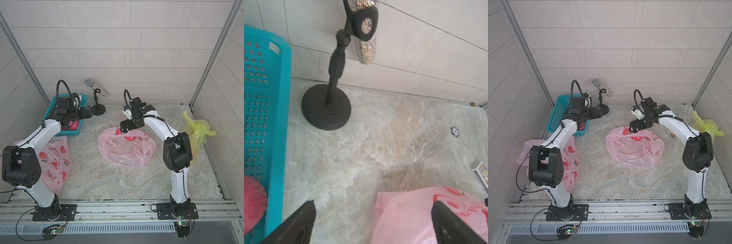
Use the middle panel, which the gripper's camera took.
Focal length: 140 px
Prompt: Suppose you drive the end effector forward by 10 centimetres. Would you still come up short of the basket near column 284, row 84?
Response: Yes

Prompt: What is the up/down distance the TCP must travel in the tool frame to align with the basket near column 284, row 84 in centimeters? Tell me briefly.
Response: Move 5.0 centimetres up.

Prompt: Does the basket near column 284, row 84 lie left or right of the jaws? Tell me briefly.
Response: Going by the photo, left.

